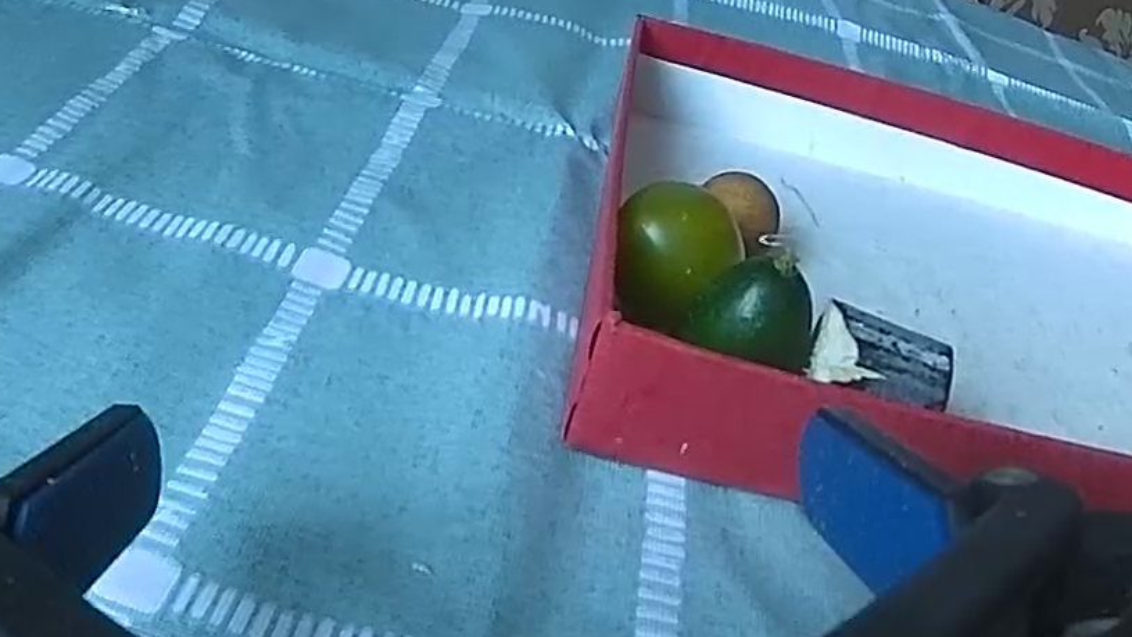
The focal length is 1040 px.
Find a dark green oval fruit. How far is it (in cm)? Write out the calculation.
Location: (755, 311)
Edges: (703, 290), (813, 318)
Apparent size = √((813 - 703)² + (318 - 290)²) = 114 px
Physical size ≈ 2.4 cm
Distance = focal length × physical size / apparent size = 1040 × 2.4 / 114 = 21.9 cm
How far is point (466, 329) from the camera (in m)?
0.234
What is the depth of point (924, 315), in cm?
27.2
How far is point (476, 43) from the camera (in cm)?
39.1
